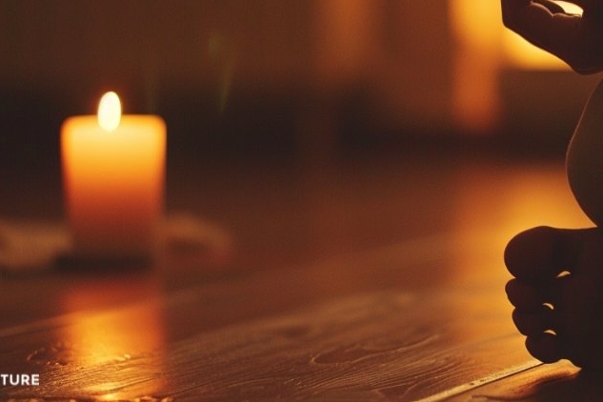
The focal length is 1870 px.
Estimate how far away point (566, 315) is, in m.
0.840
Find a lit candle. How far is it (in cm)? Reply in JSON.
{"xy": [113, 182], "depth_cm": 126.9}
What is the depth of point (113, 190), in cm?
126.9
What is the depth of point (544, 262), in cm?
83.7
